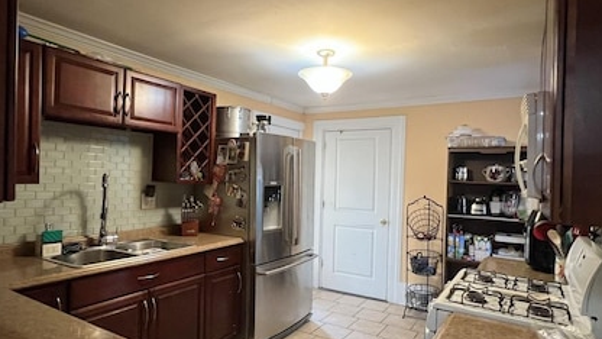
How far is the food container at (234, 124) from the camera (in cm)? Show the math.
Edges: (216, 122), (253, 122)
Physical span ≈ 32.0 cm
Span in the image = 253 - 216 = 37 px
Focal length ≈ 370 px
Depth = focal length × physical span / span in the image = 370 × 32.0 / 37 = 320.0 cm
